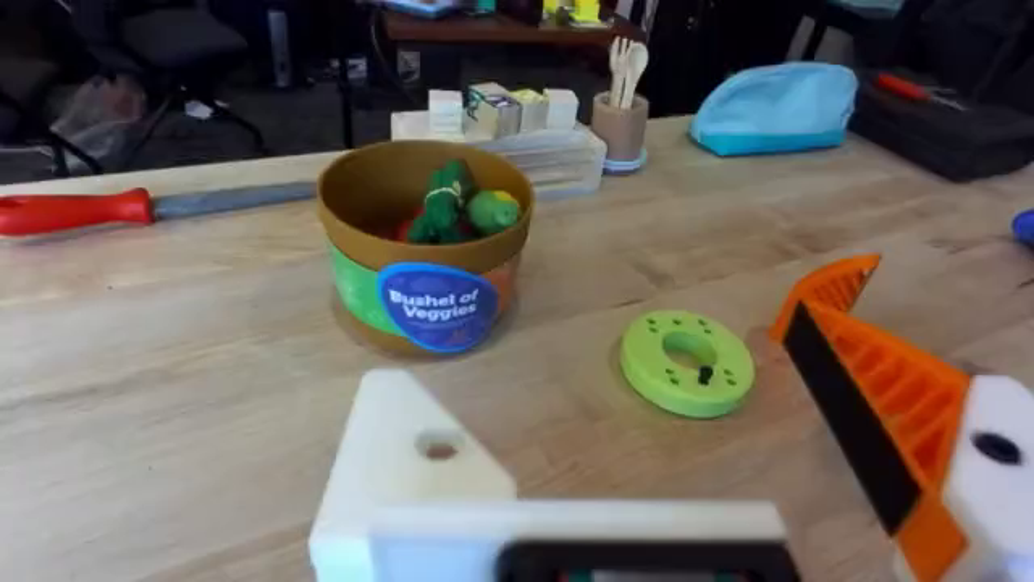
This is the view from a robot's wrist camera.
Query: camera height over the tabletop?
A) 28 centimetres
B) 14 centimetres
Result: A) 28 centimetres
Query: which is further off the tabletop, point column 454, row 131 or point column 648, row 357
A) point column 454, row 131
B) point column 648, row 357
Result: A) point column 454, row 131
